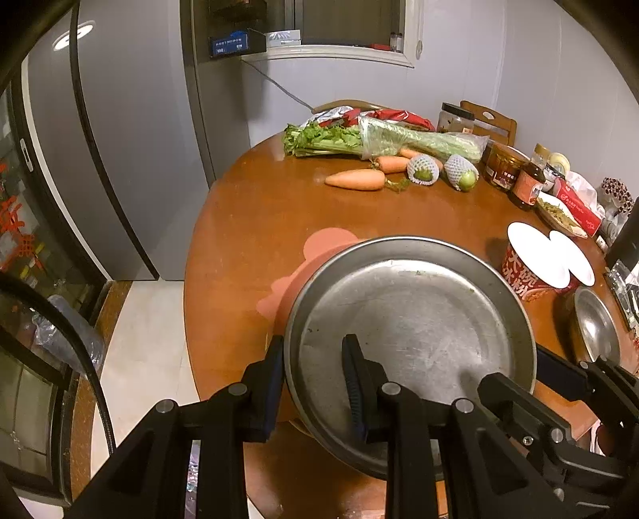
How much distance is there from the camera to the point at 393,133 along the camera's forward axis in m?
0.369

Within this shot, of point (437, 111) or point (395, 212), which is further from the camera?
point (437, 111)

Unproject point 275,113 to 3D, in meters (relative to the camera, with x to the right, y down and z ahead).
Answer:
(-0.232, -0.913, 1.120)

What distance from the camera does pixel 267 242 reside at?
276 millimetres

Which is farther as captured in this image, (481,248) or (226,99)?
(226,99)

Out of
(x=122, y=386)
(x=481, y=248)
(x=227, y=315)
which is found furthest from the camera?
(x=122, y=386)

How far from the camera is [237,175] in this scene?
15.30 inches

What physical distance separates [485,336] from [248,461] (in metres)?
0.180

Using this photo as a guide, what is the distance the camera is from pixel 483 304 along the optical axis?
13.2cm

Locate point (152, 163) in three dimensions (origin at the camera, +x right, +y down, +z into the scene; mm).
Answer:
(-582, -409, 652)

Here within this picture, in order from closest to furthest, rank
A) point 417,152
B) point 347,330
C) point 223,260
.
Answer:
point 347,330 < point 223,260 < point 417,152

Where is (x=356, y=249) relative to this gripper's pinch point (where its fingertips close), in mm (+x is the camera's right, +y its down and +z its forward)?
(24, -52, 14)

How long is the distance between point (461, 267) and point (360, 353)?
9.5cm

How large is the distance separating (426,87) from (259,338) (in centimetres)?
153.0

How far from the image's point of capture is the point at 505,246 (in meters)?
0.287

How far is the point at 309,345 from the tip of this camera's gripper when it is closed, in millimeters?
5

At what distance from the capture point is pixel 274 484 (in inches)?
4.89

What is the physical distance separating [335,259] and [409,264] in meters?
0.052

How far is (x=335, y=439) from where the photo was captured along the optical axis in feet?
0.319

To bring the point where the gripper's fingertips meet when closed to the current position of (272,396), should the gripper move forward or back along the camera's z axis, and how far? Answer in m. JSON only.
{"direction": "back", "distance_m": 0.049}

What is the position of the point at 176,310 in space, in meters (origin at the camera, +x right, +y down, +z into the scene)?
(-0.699, 0.154, 1.067)

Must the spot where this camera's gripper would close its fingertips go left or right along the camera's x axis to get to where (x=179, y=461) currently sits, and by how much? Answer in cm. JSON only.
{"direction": "left", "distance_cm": 4.1}

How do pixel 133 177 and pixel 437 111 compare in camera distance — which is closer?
pixel 133 177

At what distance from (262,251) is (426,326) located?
19.1 cm

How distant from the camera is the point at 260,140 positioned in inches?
48.81

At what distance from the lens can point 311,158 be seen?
1.414 ft

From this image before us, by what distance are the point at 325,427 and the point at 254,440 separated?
47 mm
